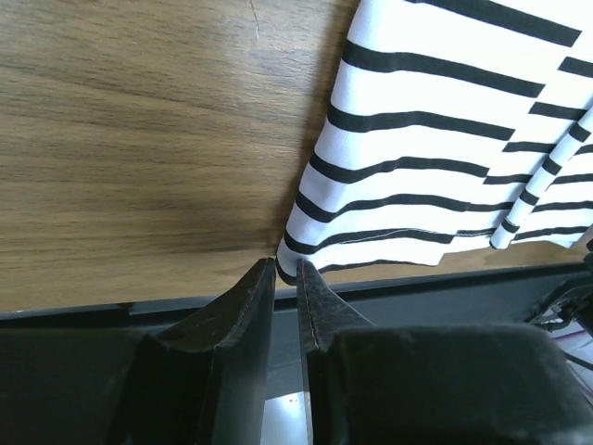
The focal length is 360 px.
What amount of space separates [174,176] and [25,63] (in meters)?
0.047

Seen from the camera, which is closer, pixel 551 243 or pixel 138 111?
pixel 138 111

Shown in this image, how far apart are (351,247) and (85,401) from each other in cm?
14.4

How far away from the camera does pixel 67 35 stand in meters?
0.082

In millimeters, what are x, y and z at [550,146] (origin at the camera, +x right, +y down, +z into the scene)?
(123, -39, 174)

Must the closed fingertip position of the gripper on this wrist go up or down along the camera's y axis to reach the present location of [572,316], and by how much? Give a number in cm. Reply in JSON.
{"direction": "down", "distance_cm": 8.6}

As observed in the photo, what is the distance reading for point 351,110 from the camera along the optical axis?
0.114 m

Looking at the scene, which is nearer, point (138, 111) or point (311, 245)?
point (138, 111)

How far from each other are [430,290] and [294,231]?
15.3 centimetres

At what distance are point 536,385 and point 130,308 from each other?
6.82 inches

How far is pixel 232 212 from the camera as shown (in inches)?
5.48

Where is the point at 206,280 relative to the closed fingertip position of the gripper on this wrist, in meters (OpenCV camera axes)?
(-0.036, 0.007, 0.013)

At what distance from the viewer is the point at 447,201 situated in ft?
0.543

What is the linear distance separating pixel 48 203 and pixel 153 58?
0.056m

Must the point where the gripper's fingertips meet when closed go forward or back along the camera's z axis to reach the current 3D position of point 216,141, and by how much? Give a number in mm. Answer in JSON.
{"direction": "back", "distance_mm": 35}

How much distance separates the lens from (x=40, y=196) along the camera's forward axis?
0.351 feet

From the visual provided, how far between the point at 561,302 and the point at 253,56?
42.4cm

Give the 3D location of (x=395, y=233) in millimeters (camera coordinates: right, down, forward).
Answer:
(45, 3, 171)

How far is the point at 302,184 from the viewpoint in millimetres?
138

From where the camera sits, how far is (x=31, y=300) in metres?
0.135

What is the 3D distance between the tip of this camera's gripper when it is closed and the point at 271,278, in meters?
0.010

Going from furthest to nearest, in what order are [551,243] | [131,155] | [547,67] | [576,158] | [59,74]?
[551,243] → [576,158] → [547,67] → [131,155] → [59,74]

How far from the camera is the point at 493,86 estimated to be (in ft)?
0.426

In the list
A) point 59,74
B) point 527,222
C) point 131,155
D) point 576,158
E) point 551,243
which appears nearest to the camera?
point 59,74

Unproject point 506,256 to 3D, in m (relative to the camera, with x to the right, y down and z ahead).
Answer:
(0.152, 0.021, 0.263)

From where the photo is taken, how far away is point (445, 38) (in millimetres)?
110

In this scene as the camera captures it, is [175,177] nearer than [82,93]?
No
